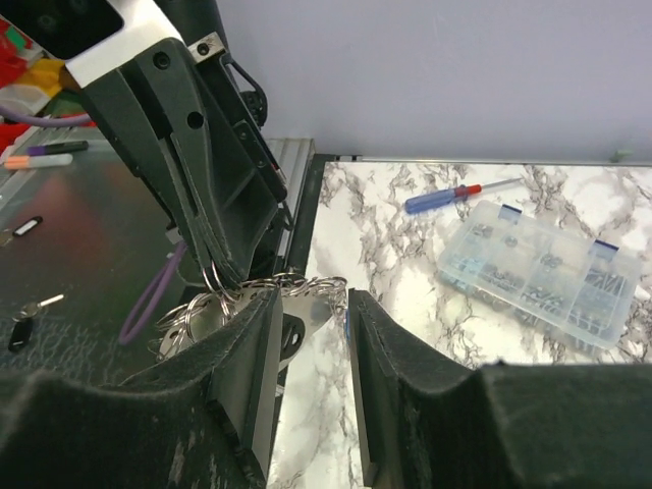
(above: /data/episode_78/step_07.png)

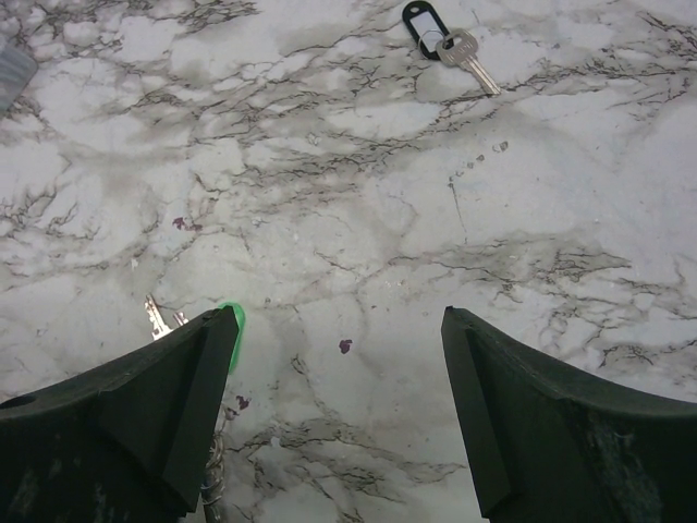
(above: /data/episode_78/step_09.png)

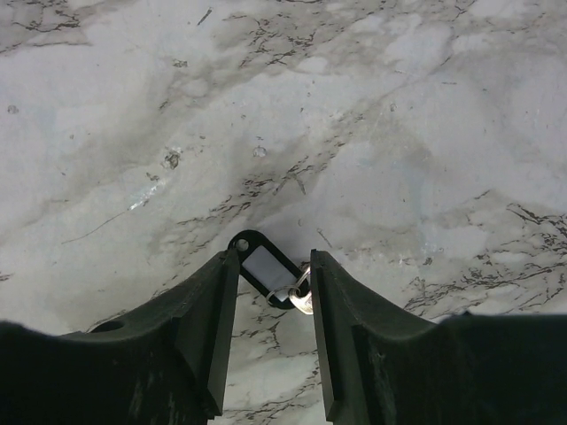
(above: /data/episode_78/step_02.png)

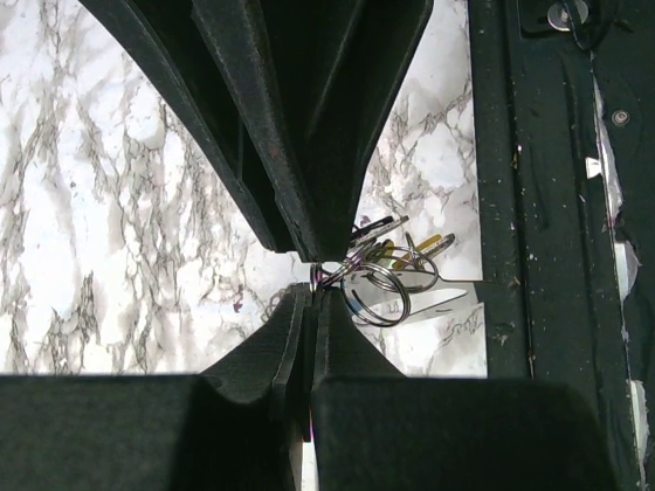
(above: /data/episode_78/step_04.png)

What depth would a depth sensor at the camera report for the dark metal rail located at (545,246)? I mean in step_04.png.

344 mm.

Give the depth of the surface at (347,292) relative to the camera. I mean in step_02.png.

95 mm.

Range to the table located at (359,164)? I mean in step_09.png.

283 mm.

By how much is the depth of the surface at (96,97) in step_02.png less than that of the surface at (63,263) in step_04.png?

321 mm.

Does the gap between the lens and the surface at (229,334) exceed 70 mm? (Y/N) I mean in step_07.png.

Y.

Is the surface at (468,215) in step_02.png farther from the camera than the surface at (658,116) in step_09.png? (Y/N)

N.

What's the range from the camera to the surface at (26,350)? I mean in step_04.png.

472 mm.

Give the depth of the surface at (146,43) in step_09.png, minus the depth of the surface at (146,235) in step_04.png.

-111 mm.

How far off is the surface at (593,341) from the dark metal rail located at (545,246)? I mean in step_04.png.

76 mm.

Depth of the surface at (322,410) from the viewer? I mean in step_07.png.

417 mm.

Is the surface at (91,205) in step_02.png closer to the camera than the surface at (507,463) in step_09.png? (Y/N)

N.

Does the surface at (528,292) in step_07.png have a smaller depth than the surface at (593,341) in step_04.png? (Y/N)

N.

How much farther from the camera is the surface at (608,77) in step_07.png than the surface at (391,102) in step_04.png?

472 mm.

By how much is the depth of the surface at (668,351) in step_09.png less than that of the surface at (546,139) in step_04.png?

131 mm.

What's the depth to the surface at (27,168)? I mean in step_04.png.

522 mm.

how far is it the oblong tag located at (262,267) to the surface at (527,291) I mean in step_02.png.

143 mm.

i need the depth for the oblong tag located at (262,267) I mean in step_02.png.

173 mm.

